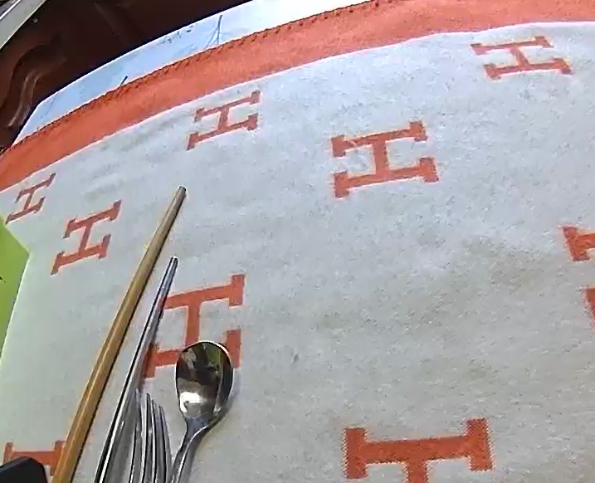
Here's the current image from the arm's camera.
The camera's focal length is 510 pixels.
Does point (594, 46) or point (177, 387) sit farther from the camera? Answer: Point (594, 46)
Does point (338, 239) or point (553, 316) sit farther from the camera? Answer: Point (338, 239)
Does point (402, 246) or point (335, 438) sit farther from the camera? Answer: Point (402, 246)
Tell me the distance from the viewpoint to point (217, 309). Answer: About 21.0 centimetres
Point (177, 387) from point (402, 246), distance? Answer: About 10.2 centimetres
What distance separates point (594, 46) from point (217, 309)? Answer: About 25.3 centimetres
